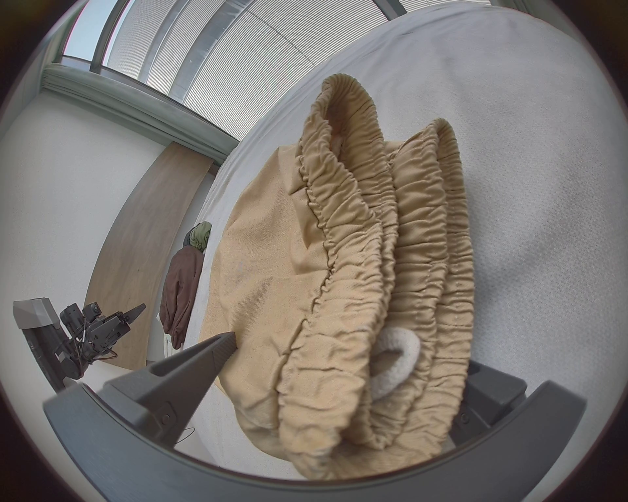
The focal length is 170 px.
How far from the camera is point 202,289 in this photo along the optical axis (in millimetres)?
357

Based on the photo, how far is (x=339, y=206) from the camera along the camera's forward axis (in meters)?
0.07

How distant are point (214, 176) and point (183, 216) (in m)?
0.46

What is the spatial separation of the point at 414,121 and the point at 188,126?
1.45 m

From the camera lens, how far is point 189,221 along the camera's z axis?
954 millimetres

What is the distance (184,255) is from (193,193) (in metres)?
0.77

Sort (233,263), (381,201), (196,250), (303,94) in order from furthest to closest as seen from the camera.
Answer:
(196,250) → (303,94) → (233,263) → (381,201)

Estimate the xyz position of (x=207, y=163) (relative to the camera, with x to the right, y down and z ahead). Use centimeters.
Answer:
(-84.6, -69.2, 112.7)

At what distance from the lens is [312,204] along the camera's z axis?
0.252 feet

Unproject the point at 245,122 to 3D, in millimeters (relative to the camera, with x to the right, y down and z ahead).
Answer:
(-503, -946, 1015)

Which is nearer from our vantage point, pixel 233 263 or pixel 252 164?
pixel 233 263

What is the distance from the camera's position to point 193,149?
1.03 meters

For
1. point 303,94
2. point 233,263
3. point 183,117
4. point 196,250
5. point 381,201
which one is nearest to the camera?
point 381,201

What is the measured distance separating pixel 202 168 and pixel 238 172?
0.94 meters

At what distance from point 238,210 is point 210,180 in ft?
4.23

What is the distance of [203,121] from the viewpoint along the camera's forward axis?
2.947ft

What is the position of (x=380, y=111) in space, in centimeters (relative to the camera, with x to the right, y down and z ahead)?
(6.6, -13.7, 13.1)

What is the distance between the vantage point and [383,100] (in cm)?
13.4

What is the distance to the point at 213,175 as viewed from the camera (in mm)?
1181

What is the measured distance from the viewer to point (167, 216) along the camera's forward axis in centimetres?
84.7

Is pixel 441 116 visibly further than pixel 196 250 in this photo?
No

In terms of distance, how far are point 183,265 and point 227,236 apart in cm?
42.8

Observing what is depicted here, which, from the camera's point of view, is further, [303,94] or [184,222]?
[184,222]
